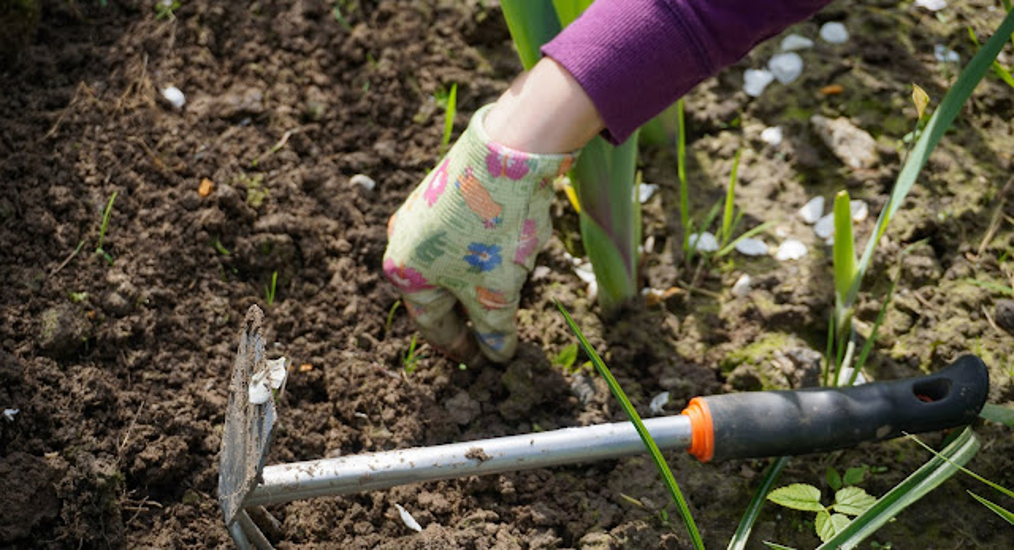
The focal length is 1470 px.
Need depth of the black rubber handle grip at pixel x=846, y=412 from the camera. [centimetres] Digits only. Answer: 70
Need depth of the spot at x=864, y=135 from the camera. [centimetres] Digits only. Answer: 86
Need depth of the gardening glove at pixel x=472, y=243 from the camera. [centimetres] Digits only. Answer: 71
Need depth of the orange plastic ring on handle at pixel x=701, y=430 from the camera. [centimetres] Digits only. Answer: 70
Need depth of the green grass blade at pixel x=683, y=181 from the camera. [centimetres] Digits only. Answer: 79
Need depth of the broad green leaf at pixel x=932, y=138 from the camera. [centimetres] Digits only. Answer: 71
